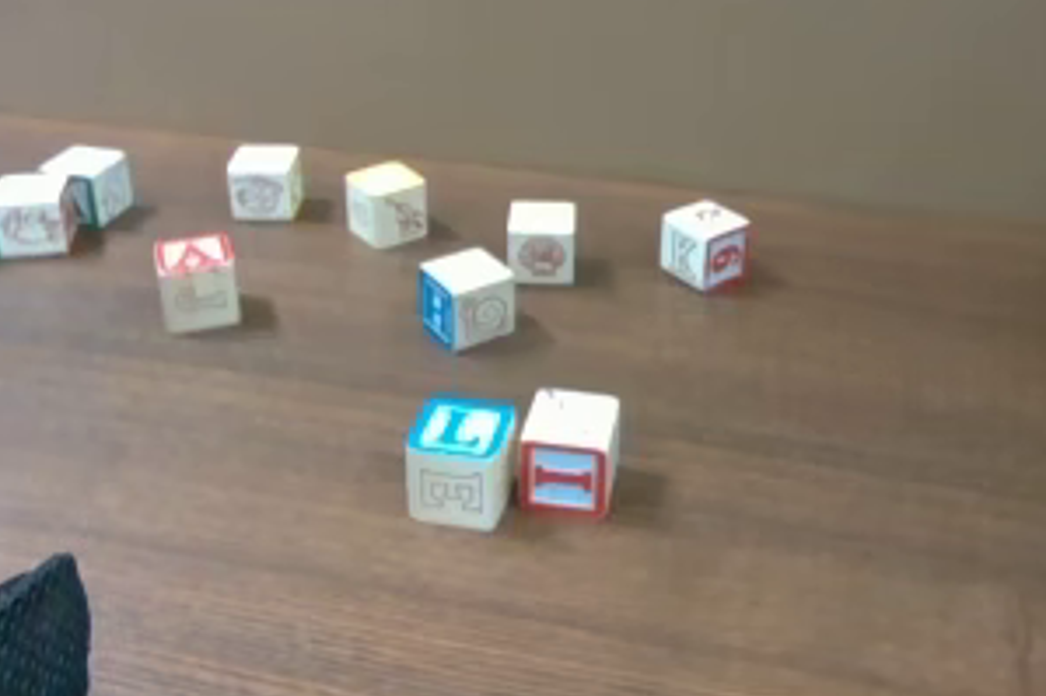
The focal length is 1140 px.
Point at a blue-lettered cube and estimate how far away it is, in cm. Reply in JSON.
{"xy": [463, 281], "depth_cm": 47.0}
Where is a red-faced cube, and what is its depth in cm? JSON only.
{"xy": [564, 480], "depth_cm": 38.1}
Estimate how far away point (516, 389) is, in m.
0.453
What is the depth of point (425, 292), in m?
0.479
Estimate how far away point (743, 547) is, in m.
0.377
